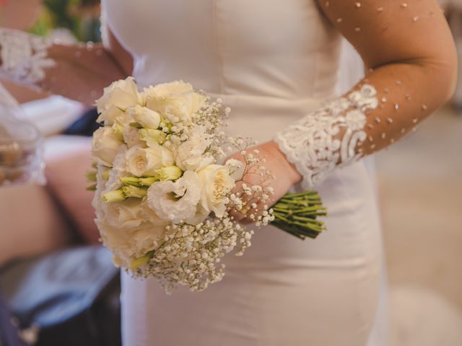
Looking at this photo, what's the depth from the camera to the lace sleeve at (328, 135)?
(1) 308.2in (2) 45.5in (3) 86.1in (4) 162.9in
(2)
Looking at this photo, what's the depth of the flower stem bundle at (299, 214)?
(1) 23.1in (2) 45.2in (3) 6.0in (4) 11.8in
(2)
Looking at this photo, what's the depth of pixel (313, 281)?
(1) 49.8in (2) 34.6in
(1)
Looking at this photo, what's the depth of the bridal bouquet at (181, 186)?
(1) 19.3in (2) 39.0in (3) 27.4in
(2)
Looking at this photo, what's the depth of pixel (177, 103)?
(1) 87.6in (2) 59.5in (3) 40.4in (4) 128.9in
(3)
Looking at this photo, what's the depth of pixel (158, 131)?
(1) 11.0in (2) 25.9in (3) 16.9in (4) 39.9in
(4)
